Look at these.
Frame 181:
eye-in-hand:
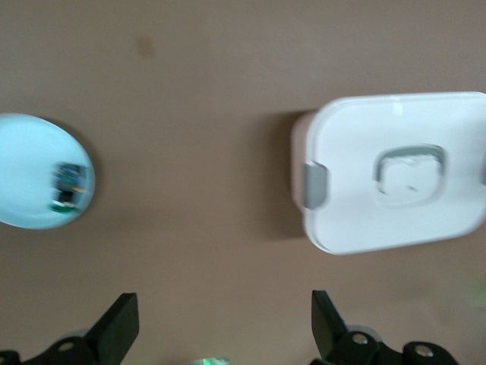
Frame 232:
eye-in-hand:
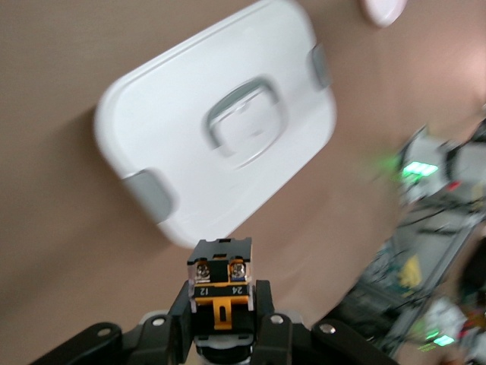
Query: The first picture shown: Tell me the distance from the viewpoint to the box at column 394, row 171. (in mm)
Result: Approximately 441 millimeters.
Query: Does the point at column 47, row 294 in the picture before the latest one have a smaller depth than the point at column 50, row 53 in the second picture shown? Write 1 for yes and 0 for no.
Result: 0
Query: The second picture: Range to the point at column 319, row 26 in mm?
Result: Approximately 647 millimeters.
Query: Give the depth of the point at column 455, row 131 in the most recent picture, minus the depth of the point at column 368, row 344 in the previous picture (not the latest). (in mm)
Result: 1087 millimeters.
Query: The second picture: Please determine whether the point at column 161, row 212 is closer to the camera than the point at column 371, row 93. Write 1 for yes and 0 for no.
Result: 1
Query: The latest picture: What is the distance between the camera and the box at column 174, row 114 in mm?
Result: Approximately 337 millimeters.
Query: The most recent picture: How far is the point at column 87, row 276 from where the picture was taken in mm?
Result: Approximately 461 millimeters.
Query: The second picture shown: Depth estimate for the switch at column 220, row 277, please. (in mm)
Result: Approximately 131 millimeters.
